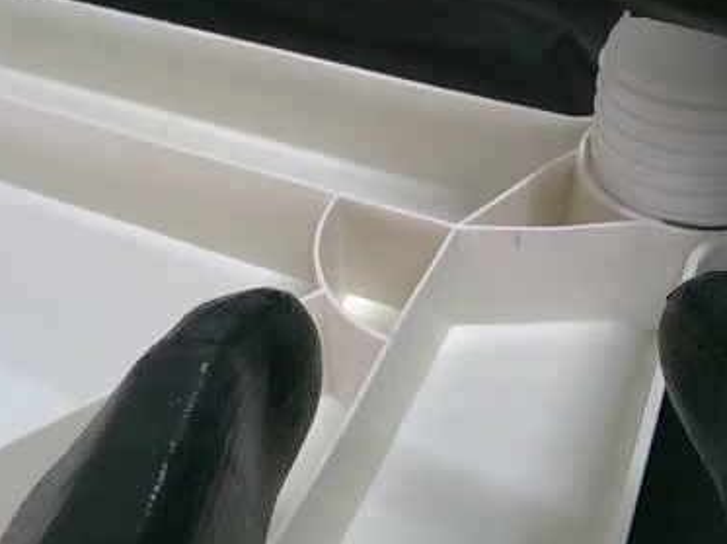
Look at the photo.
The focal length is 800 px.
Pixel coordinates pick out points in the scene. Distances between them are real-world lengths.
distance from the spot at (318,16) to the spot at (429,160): 13.3 cm.
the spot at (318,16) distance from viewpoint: 34.4 cm.
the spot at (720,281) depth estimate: 9.2 cm.
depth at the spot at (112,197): 23.4 cm.
